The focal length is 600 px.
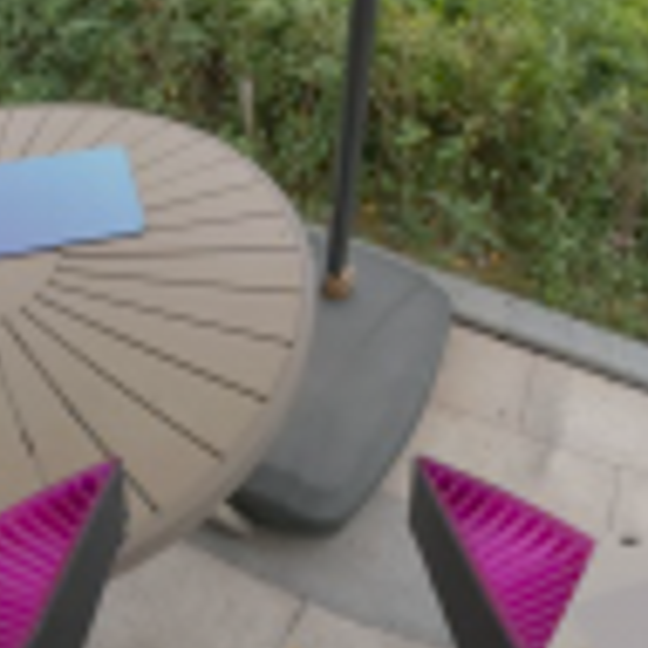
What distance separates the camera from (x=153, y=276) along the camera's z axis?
0.62m

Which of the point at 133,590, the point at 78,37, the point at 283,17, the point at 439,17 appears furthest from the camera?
the point at 78,37

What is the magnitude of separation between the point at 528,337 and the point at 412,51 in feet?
3.05

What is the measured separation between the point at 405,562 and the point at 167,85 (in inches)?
71.36

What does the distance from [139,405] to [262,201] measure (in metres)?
0.34

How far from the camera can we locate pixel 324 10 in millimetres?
1693

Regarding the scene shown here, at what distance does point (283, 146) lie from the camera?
1981 millimetres

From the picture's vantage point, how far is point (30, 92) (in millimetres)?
2258

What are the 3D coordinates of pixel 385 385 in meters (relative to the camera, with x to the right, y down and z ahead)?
(0.150, 0.151, 1.444)

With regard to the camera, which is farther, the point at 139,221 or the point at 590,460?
the point at 590,460

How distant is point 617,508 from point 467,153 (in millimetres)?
1124

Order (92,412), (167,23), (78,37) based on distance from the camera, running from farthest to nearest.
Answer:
1. (78,37)
2. (167,23)
3. (92,412)

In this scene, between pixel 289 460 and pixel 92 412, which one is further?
pixel 289 460

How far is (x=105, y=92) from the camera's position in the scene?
217.1 cm

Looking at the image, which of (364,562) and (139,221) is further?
(364,562)

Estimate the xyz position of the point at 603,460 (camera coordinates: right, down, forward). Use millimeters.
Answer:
(769, 393, 1486)

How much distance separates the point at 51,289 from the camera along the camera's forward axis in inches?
23.12

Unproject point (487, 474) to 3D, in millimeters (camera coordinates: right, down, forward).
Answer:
(412, 383, 1432)

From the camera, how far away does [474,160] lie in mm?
1754

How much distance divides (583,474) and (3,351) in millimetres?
1420

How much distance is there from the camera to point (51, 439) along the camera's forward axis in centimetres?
46.7

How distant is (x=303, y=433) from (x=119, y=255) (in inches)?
30.55

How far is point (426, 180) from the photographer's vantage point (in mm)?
1813
